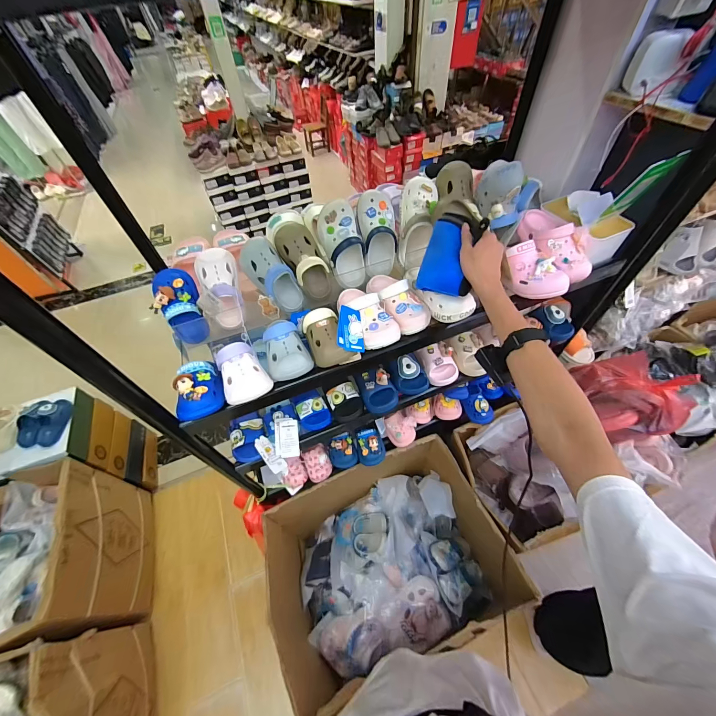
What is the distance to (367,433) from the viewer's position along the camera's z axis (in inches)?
38.67

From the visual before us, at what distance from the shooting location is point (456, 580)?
1025 mm

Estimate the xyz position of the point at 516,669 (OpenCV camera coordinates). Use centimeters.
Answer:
(60.6, 119.4, 117.1)

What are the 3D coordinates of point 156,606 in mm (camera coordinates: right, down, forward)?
(-902, 1111, 1369)

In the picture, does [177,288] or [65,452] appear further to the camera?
[65,452]

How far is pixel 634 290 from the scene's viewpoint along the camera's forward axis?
40.40 inches

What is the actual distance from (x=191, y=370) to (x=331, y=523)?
3.538ft

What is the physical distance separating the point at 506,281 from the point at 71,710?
5.168 ft

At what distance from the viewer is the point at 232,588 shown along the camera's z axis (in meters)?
1.368

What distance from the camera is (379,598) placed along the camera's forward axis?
98.9cm

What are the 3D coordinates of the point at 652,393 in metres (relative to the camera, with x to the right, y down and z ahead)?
(0.795, 0.096, 0.827)

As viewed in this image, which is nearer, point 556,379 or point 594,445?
point 594,445

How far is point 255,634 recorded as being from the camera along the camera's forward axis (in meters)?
1.306

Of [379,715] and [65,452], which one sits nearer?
[379,715]

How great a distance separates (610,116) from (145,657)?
7.622 feet

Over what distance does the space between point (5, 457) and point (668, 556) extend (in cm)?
195.4

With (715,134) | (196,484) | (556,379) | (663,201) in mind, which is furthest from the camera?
(196,484)

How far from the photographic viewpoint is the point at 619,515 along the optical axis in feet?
0.863

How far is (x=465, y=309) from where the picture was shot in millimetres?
616

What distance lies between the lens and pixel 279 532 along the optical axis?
3.236 feet

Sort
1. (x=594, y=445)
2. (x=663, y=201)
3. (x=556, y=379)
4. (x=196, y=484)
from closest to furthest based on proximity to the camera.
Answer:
(x=594, y=445) < (x=556, y=379) < (x=663, y=201) < (x=196, y=484)

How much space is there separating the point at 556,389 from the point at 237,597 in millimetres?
1602

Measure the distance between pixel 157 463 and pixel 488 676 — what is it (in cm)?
188.2
